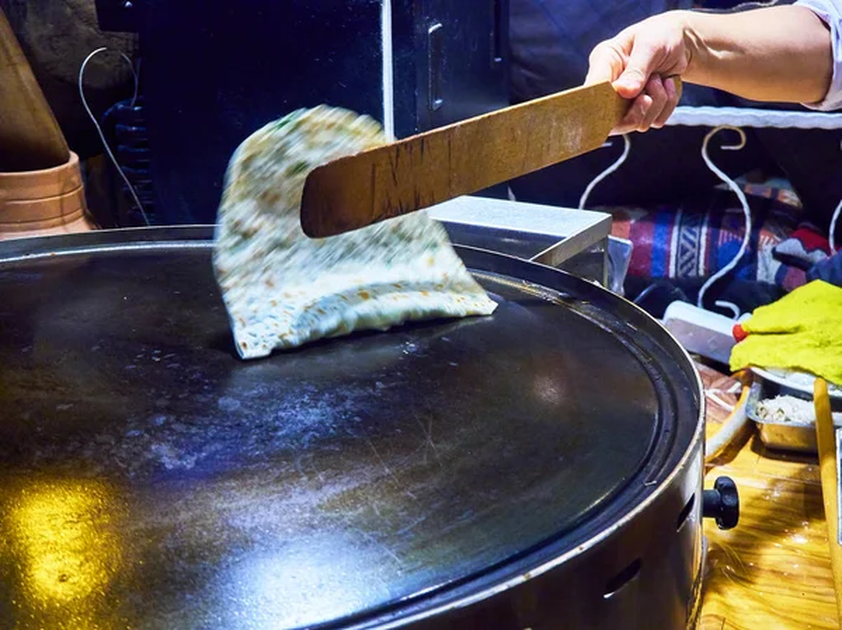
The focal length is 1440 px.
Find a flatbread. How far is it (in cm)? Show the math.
Position in the image: (334, 267)
Edge pixels: (228, 185), (486, 315)
Span in pixels = √((486 − 228)² + (315 − 185)²) = 289 px
Physical span ≈ 25.0 cm
Depth = focal length × physical span ÷ span in pixels = 1440 × 25.0 ÷ 289 = 124.6 cm
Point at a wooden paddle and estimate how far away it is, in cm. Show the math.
Position in the image: (459, 159)
Edge pixels: (302, 212), (678, 86)
Span in pixels = √((678 − 302)² + (212 − 86)²) = 397 px
Physical span ≈ 33.0 cm
Depth = focal length × physical span ÷ span in pixels = 1440 × 33.0 ÷ 397 = 119.7 cm
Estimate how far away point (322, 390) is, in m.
1.17
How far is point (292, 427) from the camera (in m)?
1.11
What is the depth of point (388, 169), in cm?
115.0
